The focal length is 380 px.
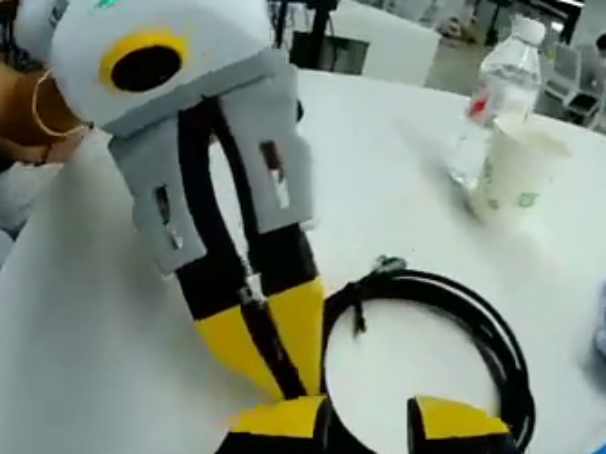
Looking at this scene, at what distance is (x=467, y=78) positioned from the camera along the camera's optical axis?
13.327 ft

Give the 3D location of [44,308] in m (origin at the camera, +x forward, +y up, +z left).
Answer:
(0.185, -0.046, 0.155)

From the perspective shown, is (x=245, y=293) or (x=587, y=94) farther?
(x=587, y=94)

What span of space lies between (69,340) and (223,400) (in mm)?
92

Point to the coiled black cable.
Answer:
[447, 359]

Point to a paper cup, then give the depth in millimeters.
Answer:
(516, 178), 270 millimeters

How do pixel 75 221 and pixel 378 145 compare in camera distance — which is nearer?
pixel 75 221

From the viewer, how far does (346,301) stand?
0.215 meters

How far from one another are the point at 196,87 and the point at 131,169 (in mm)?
47

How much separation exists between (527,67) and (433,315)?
0.808 ft

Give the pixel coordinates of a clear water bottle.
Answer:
[505,78]

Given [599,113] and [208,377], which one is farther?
[599,113]

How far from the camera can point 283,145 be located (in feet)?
0.487

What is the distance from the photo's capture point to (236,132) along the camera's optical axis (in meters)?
0.148

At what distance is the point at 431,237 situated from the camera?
0.286 metres

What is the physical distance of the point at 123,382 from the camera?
16.3 cm

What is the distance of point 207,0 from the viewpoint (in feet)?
0.311

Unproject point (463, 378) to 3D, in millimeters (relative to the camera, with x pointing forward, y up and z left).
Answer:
(185, -84, -85)

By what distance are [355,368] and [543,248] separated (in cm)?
22.2

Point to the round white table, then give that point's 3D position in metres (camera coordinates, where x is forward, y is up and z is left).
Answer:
(111, 386), at (0.159, -0.076, 0.097)

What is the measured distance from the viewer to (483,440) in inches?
2.93
